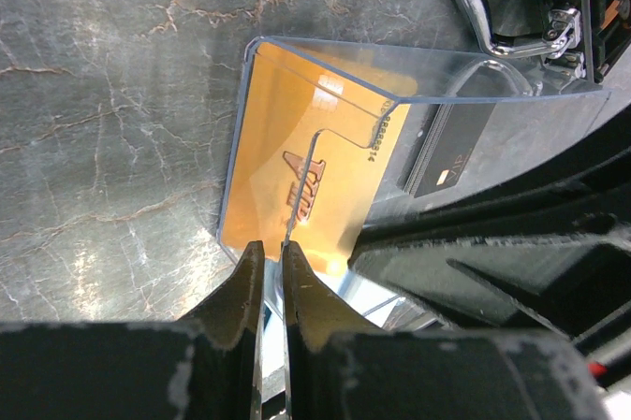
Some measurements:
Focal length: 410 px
From the tips of the fingers, how far forward along the approach axis is the orange-gold card, in cm?
3.4
In this wrist-cam shot, is the orange-gold card on the left or the right side of the fingers?
right
